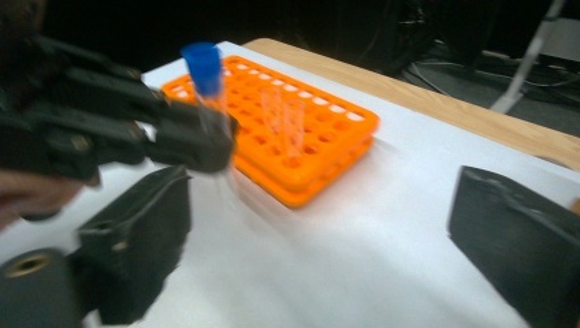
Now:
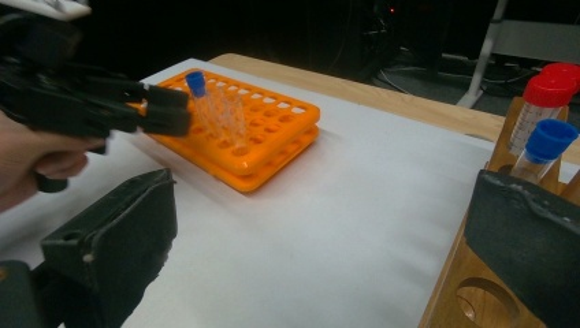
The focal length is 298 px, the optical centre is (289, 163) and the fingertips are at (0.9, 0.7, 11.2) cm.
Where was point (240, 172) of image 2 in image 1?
[291, 187]
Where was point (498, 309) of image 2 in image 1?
out of view
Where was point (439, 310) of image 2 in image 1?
out of view
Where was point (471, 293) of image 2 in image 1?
out of view
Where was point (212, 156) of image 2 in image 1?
[258, 162]
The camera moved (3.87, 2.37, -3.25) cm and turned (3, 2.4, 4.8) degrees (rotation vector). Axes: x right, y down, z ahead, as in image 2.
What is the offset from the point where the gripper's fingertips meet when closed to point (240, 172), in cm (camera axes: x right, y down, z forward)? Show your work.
Same point in image 1: (291, 187)
Lens distortion: small
With the camera's turn undone = (291, 187) rotated by (-3, -2.4, -4.8) degrees = (281, 203)
Disparity in x = 281 - 240 = 41 px
Pixels from centre = 281 - 289 = -8 px
Depth = (focal length * move right - pixels from centre * move ahead) / disparity = (298 * 3.87 - (-8) * (-3.25)) / 41 = (1153.26 - 26) / 41 = 1127.26 / 41 = 27.5 cm
Right of the camera = (x - centre x) * depth / focal length = (240 - 289) * 27.5 / 298 = -4.5 cm
Down from the camera = (y - centre y) * depth / focal length = (172 - 163) * 27.5 / 298 = 0.8 cm
From the fingertips = (right, down, depth) - fingertips = (-4.5, 0.8, 27.5) - (0.9, 0.7, 11.2) = (-5.4, 0.1, 16.3) cm
Would closing now pinch that exact spot? no
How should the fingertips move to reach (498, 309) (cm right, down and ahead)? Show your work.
Same point in image 1: out of view, so can't triangulate
Depth by eye ≈ 12.2 cm
Right of the camera ≈ 8.7 cm
Down from the camera ≈ 6.1 cm
From the fingertips = (right, down, depth) - fingertips = (8.7, 6.1, 12.2) - (0.9, 0.7, 11.2) = (7.8, 5.4, 1.0) cm
Would closing now pinch that exact spot? no
